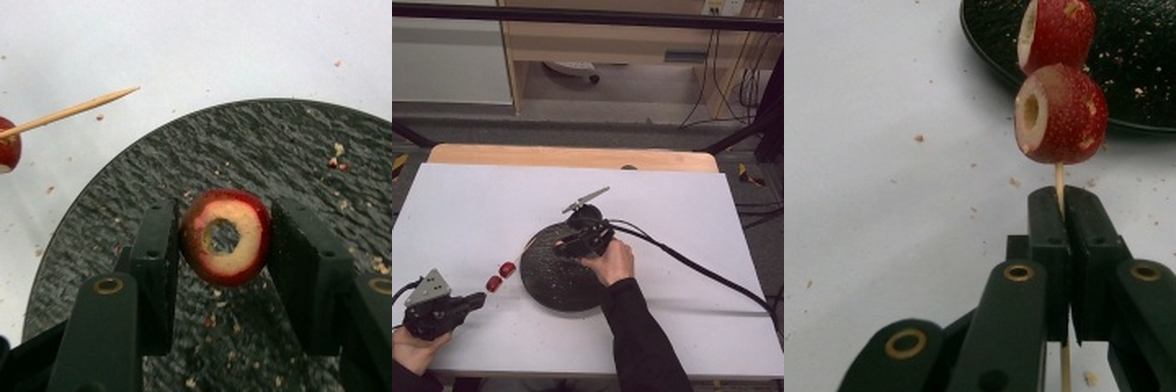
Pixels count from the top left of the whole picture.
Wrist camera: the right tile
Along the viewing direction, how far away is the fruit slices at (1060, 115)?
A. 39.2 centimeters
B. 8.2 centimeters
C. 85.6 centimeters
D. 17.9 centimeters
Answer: B. 8.2 centimeters
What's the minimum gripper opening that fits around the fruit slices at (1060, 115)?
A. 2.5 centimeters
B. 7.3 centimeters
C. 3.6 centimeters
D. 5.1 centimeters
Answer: A. 2.5 centimeters
